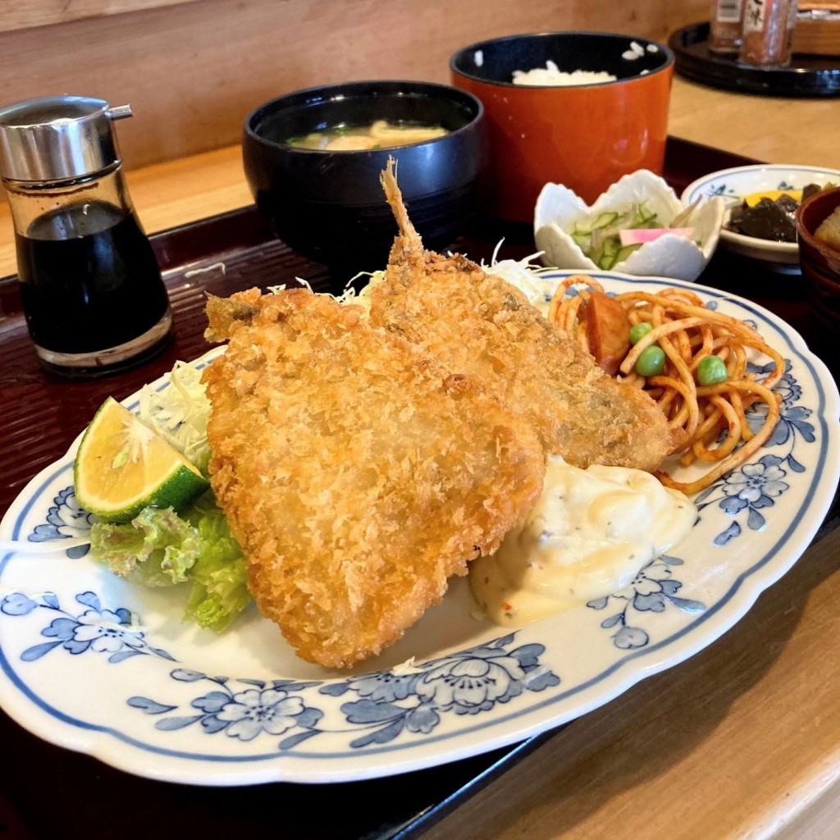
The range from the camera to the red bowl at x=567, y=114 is 57cm.
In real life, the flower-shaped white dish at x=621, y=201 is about 8cm long.
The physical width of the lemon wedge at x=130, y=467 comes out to 4cm.
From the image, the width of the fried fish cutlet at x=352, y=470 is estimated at 9cm.
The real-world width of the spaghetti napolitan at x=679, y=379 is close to 7cm.
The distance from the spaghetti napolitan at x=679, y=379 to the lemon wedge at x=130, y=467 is 22cm.
